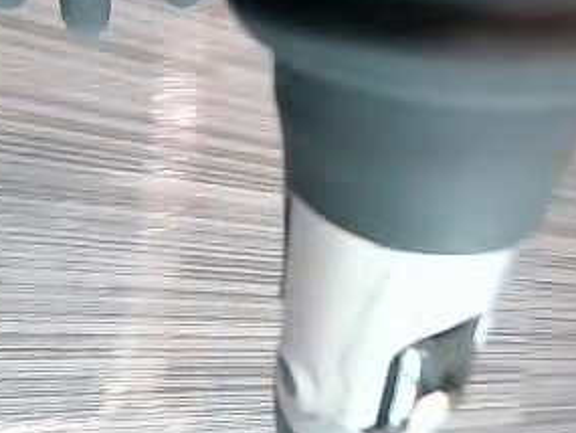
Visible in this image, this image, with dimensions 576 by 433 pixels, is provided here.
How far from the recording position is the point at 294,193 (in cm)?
8.0

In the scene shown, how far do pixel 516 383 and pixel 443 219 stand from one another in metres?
1.035

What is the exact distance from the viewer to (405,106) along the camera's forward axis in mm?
67

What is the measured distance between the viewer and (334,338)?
8.4cm

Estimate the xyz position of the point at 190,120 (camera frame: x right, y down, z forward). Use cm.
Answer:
(-10.4, -10.3, 64.3)

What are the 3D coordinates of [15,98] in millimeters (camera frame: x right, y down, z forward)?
(-254, -109, 532)

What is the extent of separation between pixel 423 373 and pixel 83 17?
0.141 meters

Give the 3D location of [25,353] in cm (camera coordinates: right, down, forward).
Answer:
(-25.8, 13.5, 59.0)

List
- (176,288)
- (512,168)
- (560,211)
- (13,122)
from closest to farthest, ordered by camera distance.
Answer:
(512,168) < (13,122) < (176,288) < (560,211)

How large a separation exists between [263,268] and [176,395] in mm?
170

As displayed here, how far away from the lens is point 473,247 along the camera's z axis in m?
0.077

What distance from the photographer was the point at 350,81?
66 mm

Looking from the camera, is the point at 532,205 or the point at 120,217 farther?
the point at 120,217

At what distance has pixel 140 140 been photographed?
0.614 meters

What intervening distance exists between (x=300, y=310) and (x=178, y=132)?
22.55 inches

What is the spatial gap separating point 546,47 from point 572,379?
1162 millimetres

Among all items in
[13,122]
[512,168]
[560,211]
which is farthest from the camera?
[560,211]

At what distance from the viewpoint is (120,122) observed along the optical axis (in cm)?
59.7

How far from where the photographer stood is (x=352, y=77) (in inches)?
2.59

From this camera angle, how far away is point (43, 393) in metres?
0.609

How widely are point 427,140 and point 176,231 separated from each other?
605mm

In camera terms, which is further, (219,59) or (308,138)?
(219,59)

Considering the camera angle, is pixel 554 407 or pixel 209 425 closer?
pixel 209 425
